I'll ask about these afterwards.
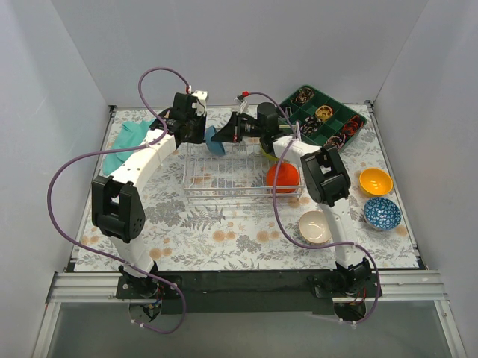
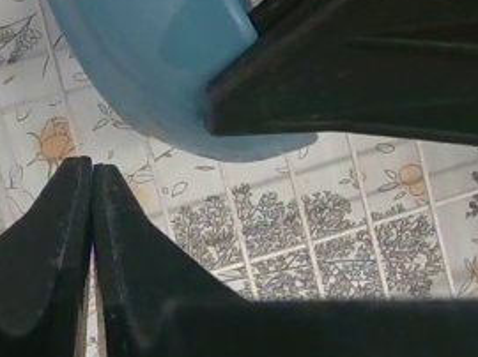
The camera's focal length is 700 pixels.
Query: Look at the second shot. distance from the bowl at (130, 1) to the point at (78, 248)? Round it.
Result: The distance is about 0.07 m.
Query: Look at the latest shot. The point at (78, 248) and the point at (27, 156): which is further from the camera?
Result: That's the point at (27, 156).
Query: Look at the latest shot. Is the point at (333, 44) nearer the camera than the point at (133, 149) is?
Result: Yes
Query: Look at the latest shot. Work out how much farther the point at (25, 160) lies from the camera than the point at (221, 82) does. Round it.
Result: 0.15 m behind.
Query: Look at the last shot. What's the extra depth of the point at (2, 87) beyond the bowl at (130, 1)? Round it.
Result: 0.14 m.
